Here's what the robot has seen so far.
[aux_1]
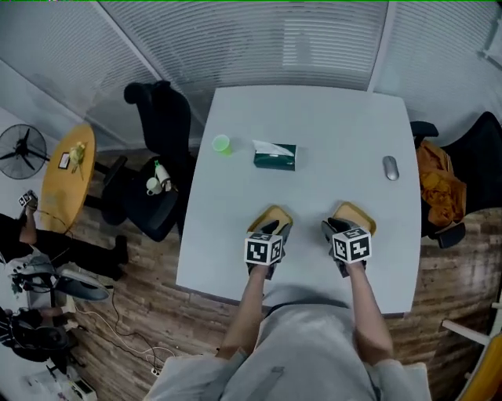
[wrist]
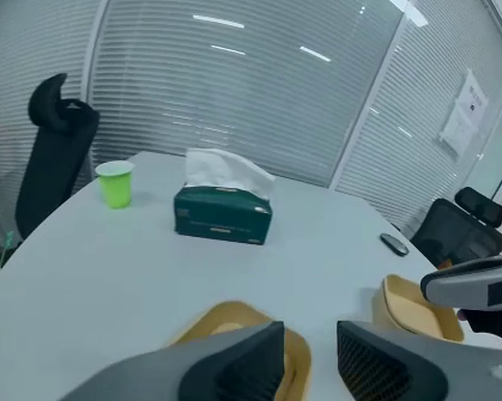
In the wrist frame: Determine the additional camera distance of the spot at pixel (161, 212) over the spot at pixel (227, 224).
Roughly 6.2 centimetres farther from the camera.
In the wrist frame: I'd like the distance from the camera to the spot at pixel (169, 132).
It's 68.2 centimetres away.
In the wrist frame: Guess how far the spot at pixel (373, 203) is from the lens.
I'd estimate 83.4 centimetres.
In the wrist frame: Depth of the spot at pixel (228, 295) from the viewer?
Its depth is about 22.5 centimetres.
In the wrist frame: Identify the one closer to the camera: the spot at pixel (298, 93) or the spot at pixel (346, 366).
It's the spot at pixel (346, 366).
